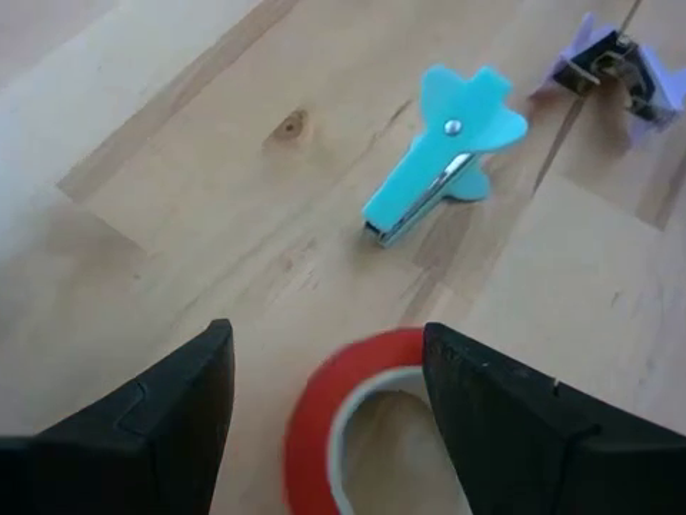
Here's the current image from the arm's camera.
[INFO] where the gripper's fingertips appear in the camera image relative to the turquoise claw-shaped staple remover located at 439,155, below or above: below
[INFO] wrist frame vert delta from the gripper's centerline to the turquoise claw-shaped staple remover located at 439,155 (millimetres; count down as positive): -38
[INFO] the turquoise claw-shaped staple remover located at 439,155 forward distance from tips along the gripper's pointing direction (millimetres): 42
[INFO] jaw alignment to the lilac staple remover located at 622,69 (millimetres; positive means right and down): 118, -65
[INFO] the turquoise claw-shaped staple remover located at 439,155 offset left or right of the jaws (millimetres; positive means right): 34
